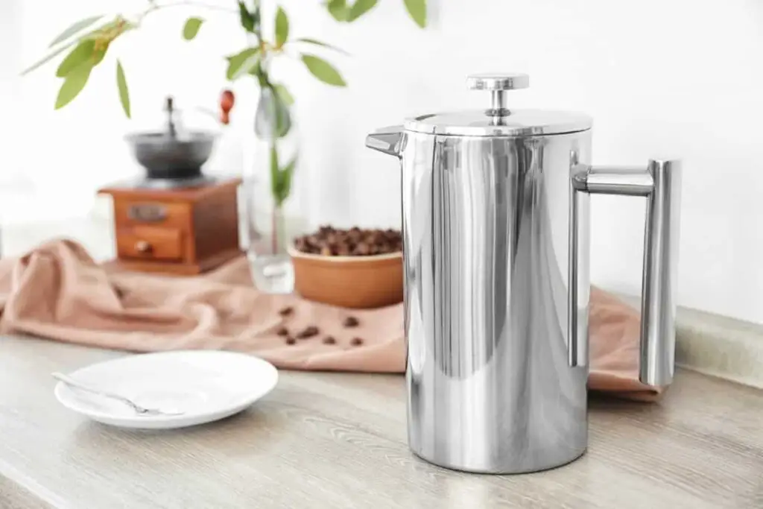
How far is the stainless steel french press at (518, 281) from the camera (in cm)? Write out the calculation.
Opposite edges: (523, 75), (523, 472)
Actual size ≈ 22.2 cm
Apparent size = 472 - 75 = 397 px
Focal length ≈ 1720 px
Depth = focal length × actual size / apparent size = 1720 × 22.2 / 397 = 96.2 cm
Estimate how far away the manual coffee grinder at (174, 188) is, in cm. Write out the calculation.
Opposite edges: (169, 95), (169, 274)
Actual size ≈ 15.4 cm
Apparent size = 274 - 95 = 179 px
Depth = focal length × actual size / apparent size = 1720 × 15.4 / 179 = 148.0 cm
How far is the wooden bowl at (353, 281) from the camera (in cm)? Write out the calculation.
Opposite edges: (293, 276), (402, 282)
Actual size ≈ 8.3 cm
Apparent size = √((402 - 293)² + (282 - 276)²) = 109 px
Depth = focal length × actual size / apparent size = 1720 × 8.3 / 109 = 131.0 cm
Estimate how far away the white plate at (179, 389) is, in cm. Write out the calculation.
Opposite edges: (56, 399), (278, 378)
Actual size ≈ 14.7 cm
Apparent size = √((278 - 56)² + (399 - 378)²) = 223 px
Depth = focal length × actual size / apparent size = 1720 × 14.7 / 223 = 113.4 cm
